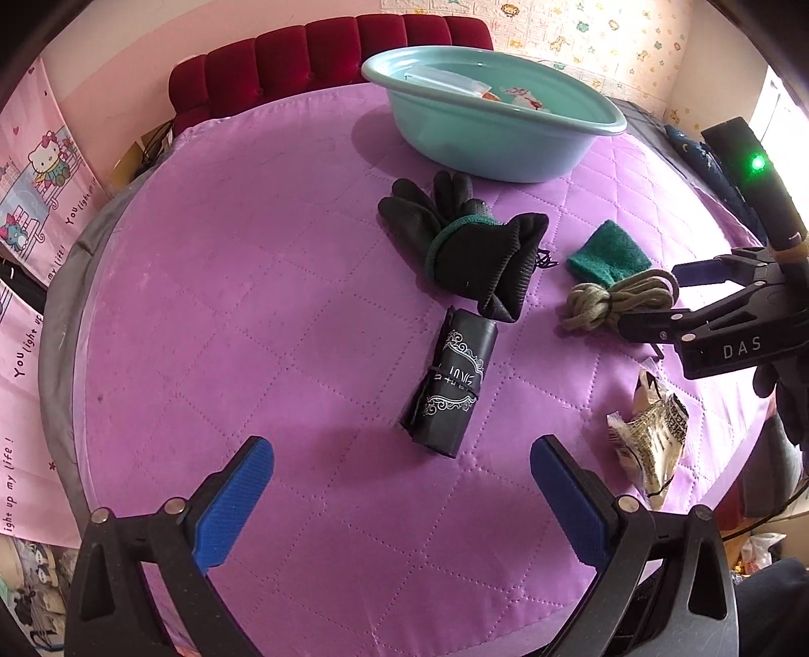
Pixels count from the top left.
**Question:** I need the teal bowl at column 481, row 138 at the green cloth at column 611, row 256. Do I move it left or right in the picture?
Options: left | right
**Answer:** right

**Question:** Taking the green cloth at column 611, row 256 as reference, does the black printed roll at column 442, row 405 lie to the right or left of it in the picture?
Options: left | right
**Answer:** left

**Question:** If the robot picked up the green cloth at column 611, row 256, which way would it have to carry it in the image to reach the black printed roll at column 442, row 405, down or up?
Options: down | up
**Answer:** down

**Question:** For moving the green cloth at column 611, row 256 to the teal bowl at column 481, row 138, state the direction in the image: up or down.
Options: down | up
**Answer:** up

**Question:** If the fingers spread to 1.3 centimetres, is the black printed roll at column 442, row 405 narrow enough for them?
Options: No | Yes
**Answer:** No

